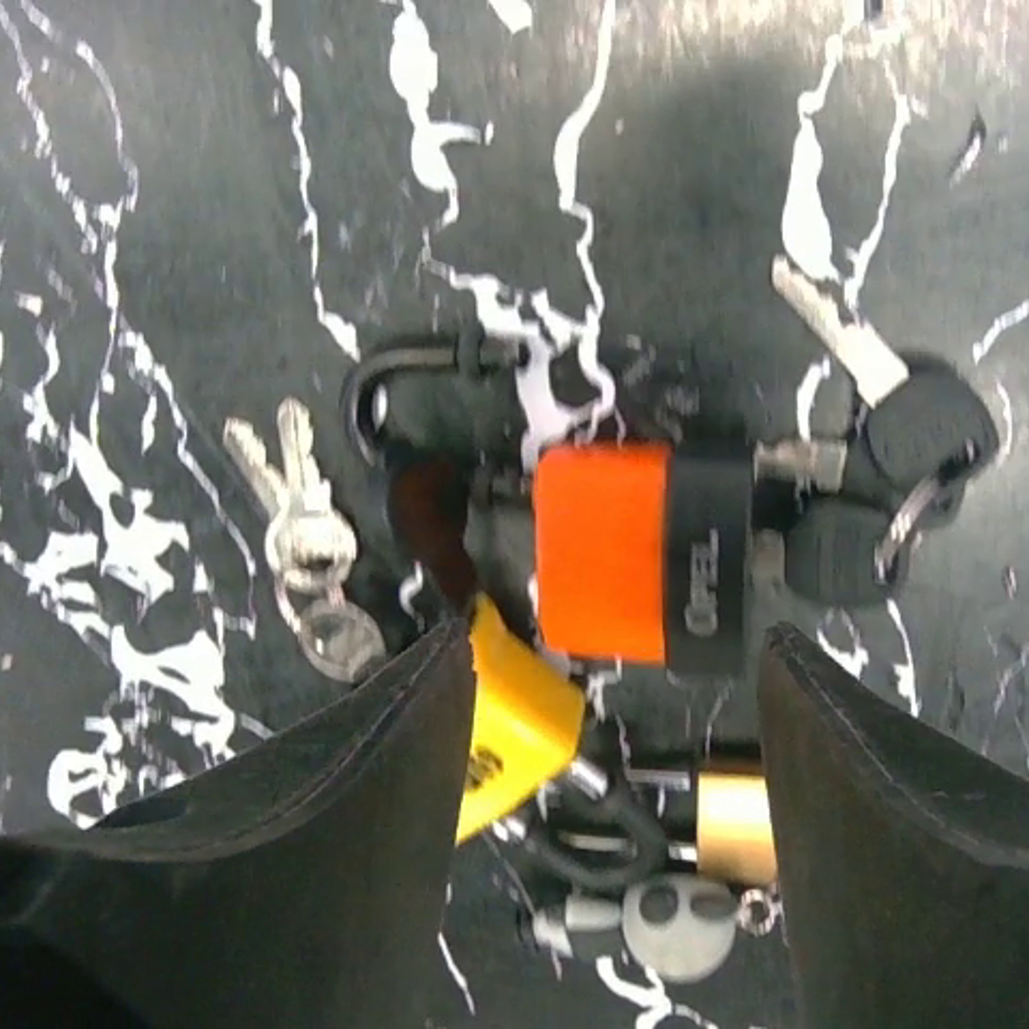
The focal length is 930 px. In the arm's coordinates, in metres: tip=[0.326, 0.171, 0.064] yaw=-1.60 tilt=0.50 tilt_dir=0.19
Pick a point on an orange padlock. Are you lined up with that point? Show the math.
Orange padlock: pixel (605, 554)
Where the gripper would land: (630, 572)
Offset right in the picture ~ -0.005 m
Offset up in the picture ~ 0.004 m
Picture right, in the arm's axes = (cos(yaw), sin(yaw)) = (cos(-1.60), sin(-1.60)) = (-0.029, -1.000)
Picture up, in the arm's axes = (-sin(yaw), cos(yaw)) = (1.000, -0.029)
Move = offset right * picture right + offset up * picture up = -0.005 * (-0.029, -1.000) + 0.004 * (1.000, -0.029) = (0.004, 0.005) m
Goal = tip + move = (0.326, 0.171) + (0.004, 0.005) = (0.330, 0.176) m
Length of the move = sqrt(0.004**2 + 0.005**2) = 0.006 m
Lined up (within 0.02 m)? 0.006 < 0.02, so yes
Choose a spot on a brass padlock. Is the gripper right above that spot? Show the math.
Brass padlock: pixel (732, 815)
Where the gripper would land: (630, 572)
Offset right in the picture ~ 0.022 m
Offset up in the picture ~ -0.064 m
Picture right, in the arm's axes = (cos(yaw), sin(yaw)) = (cos(-1.60), sin(-1.60)) = (-0.029, -1.000)
Picture up, in the arm's axes = (-sin(yaw), cos(yaw)) = (1.000, -0.029)
Move = offset right * picture right + offset up * picture up = 0.022 * (-0.029, -1.000) + (-0.064) * (1.000, -0.029) = (-0.065, -0.020) m
Goal = tip + move = (0.326, 0.171) + (-0.065, -0.020) = (0.261, 0.151) m
Length of the move = sqrt((-0.065)**2 + (-0.020)**2) = 0.068 m
Lined up (within 0.02 m)? 0.068 >= 0.02, so no
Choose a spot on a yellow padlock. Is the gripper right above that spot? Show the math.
Yellow padlock: pixel (519, 732)
Where the gripper would land: (630, 572)
Offset right in the picture ~ -0.022 m
Offset up in the picture ~ -0.035 m
Picture right, in the arm's axes = (cos(yaw), sin(yaw)) = (cos(-1.60), sin(-1.60)) = (-0.029, -1.000)
Picture up, in the arm's axes = (-sin(yaw), cos(yaw)) = (1.000, -0.029)
Move = offset right * picture right + offset up * picture up = -0.022 * (-0.029, -1.000) + (-0.035) * (1.000, -0.029) = (-0.034, 0.023) m
Goal = tip + move = (0.326, 0.171) + (-0.034, 0.023) = (0.292, 0.194) m
Length of the move = sqrt((-0.034)**2 + 0.023**2) = 0.041 m
Lined up (within 0.02 m)? 0.041 >= 0.02, so no
